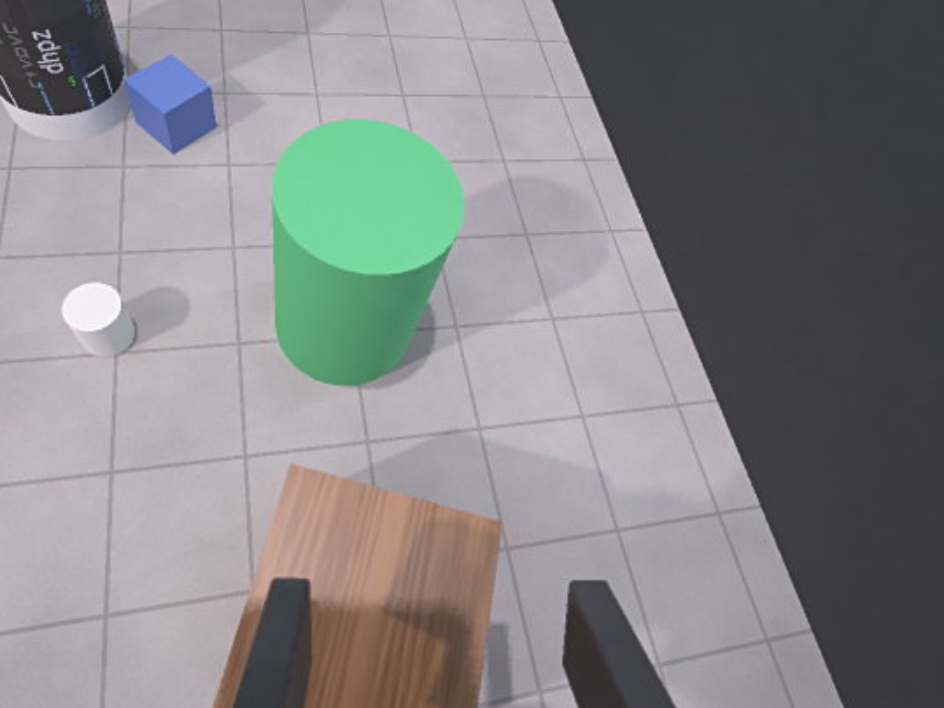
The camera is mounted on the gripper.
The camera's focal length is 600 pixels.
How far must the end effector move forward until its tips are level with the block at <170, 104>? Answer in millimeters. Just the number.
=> 165
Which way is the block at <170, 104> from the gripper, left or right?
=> left
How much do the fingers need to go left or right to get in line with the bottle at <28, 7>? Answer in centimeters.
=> left: 14
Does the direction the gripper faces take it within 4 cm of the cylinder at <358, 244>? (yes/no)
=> No
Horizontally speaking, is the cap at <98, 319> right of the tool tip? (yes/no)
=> No
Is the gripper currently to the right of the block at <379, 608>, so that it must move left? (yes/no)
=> Yes
